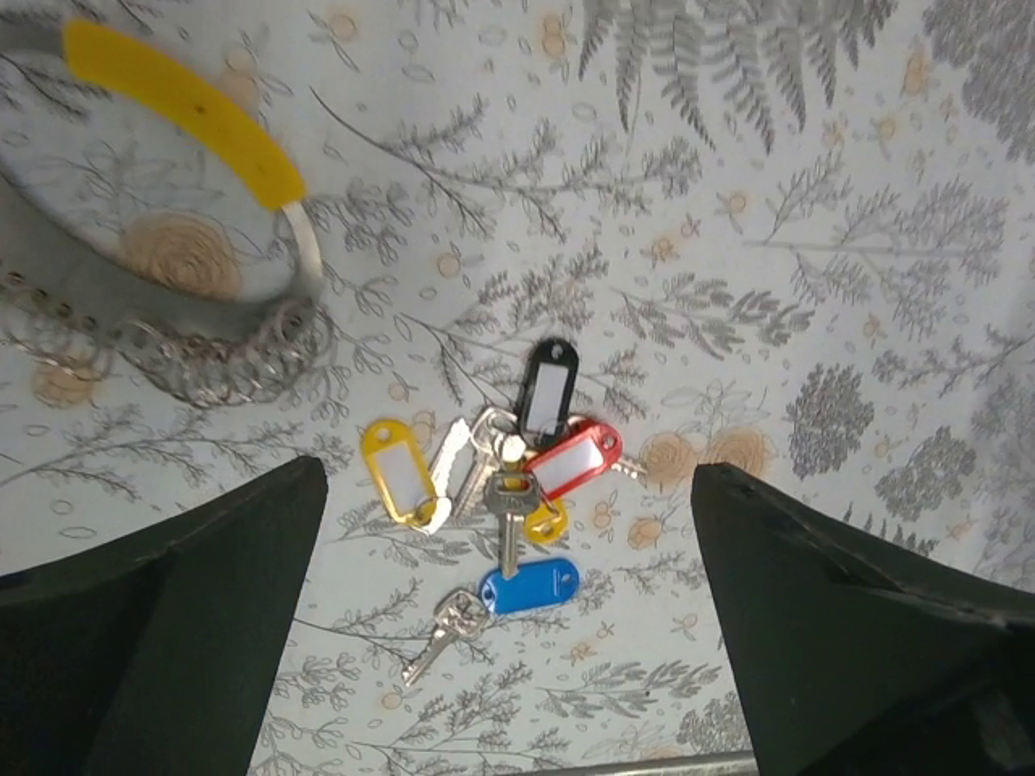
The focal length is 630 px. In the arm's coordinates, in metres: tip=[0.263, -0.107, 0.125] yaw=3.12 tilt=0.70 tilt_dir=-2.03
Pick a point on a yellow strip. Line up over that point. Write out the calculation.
Yellow strip: at (178, 105)
Spot straight below the gripper: (414, 373)
Gap right in the image ~ -0.075 m
Gap up in the image ~ 0.096 m
Image right, in the arm's axes = (cos(yaw), sin(yaw)) = (cos(3.12), sin(3.12)) = (-1.000, 0.022)
Image up, in the arm's axes = (-sin(yaw), cos(yaw)) = (-0.022, -1.000)
Move = gap right * image right + gap up * image up = -0.075 * (-1.000, 0.022) + 0.096 * (-0.022, -1.000) = (0.073, -0.098) m
New position = tip + move = (0.263, -0.107) + (0.073, -0.098) = (0.336, -0.205) m
Distance to move = sqrt(0.073**2 + (-0.098)**2) = 0.122 m
Lined up before moving (within 0.02 m)? 0.122 >= 0.02, so no
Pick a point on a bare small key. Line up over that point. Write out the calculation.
Bare small key: at (437, 631)
Spot straight below the gripper: (414, 373)
Gap right in the image ~ 0.006 m
Gap up in the image ~ -0.123 m
Image right, in the arm's axes = (cos(yaw), sin(yaw)) = (cos(3.12), sin(3.12)) = (-1.000, 0.022)
Image up, in the arm's axes = (-sin(yaw), cos(yaw)) = (-0.022, -1.000)
Move = gap right * image right + gap up * image up = 0.006 * (-1.000, 0.022) + (-0.123) * (-0.022, -1.000) = (-0.003, 0.123) m
New position = tip + move = (0.263, -0.107) + (-0.003, 0.123) = (0.260, 0.016) m
Distance to move = sqrt((-0.003)**2 + 0.123**2) = 0.123 m
Lined up before moving (within 0.02 m)? 0.123 >= 0.02, so no
